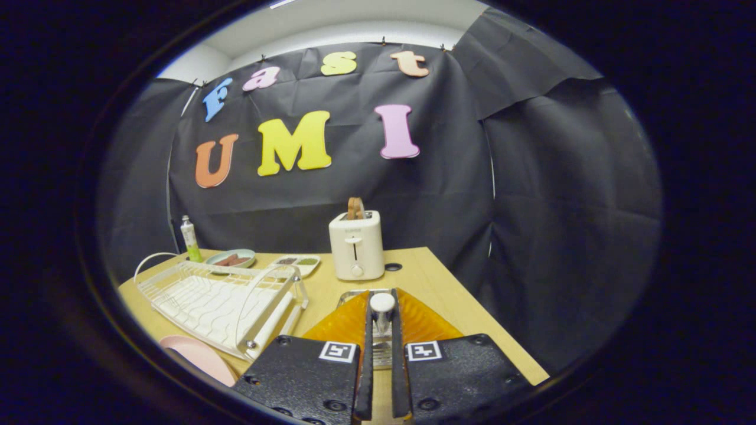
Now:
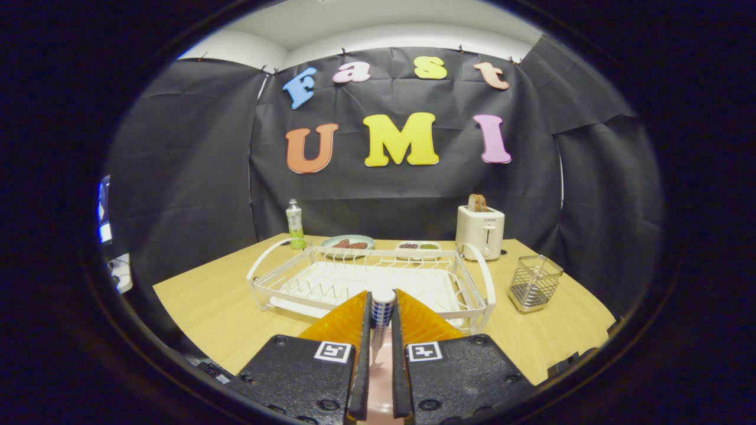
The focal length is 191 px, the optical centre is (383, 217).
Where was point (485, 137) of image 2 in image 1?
[387, 130]
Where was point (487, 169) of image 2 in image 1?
[389, 166]
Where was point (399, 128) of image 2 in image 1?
[291, 132]
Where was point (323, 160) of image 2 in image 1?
[223, 172]
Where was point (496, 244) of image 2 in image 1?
[371, 259]
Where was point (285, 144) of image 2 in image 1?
[195, 159]
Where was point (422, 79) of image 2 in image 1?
[327, 76]
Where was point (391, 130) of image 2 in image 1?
[283, 135]
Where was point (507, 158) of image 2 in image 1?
[413, 151]
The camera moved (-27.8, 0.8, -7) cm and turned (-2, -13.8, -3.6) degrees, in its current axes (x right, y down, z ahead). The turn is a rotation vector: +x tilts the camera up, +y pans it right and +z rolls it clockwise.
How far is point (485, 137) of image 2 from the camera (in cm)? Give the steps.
Same point in image 1: (387, 130)
Lens distortion: too large to triangulate
Depth by eye ≈ 73.9 cm
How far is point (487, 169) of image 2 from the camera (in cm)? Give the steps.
Same point in image 1: (389, 166)
Lens distortion: too large to triangulate
Depth by eye ≈ 76.9 cm
